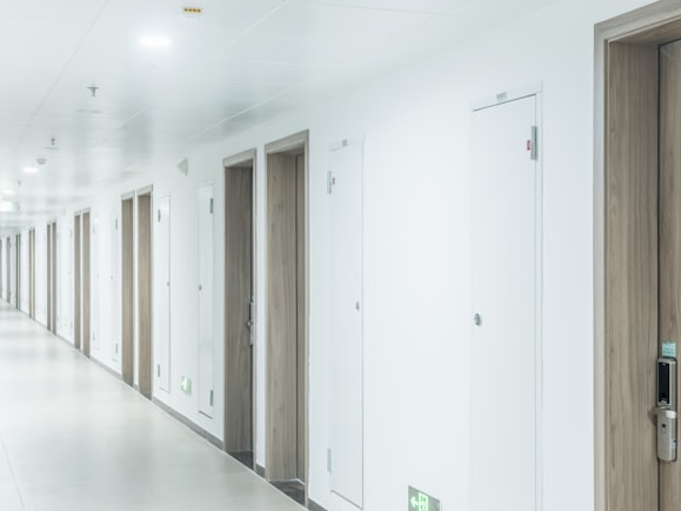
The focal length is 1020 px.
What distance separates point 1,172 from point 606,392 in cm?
966

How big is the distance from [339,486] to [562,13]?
10.8 ft

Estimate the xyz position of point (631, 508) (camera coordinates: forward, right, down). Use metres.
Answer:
(3.60, 1.03, 0.90)

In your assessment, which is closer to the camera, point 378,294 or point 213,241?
point 378,294

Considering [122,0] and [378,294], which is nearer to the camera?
[122,0]

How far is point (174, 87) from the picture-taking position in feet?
19.2

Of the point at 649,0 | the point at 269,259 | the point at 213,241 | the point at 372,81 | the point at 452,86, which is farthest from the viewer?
the point at 213,241

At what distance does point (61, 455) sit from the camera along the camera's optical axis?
8.14 metres

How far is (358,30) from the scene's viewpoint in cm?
441

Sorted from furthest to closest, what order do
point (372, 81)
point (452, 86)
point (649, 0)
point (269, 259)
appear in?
point (269, 259) → point (372, 81) → point (452, 86) → point (649, 0)

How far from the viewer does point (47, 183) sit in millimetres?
13060

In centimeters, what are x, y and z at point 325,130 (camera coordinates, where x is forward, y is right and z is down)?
(628, -9, -77)

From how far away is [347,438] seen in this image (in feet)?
19.6

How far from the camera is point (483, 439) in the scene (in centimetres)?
445

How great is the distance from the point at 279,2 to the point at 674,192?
5.41 feet

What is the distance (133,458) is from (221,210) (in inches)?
83.2

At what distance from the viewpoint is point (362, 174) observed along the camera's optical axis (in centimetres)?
575

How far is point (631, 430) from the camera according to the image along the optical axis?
360 centimetres

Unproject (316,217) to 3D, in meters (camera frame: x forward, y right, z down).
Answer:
(6.44, -0.15, -0.24)

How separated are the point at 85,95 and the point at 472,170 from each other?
2.73 m

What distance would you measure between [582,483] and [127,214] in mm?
9956

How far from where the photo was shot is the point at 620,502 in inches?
142

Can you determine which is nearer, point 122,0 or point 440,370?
point 122,0
